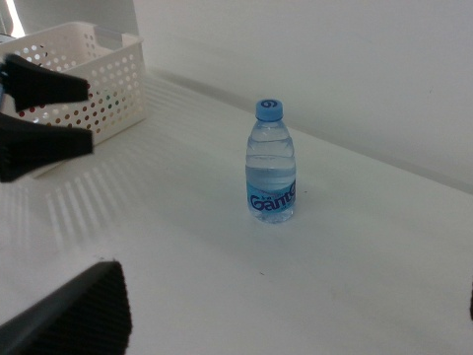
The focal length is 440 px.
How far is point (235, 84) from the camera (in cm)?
90.1
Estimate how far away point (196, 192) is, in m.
0.653
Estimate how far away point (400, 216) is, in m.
0.625
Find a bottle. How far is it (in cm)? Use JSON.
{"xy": [270, 163], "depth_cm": 54.9}
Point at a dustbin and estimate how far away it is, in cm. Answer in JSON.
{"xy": [88, 69], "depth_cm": 68.9}
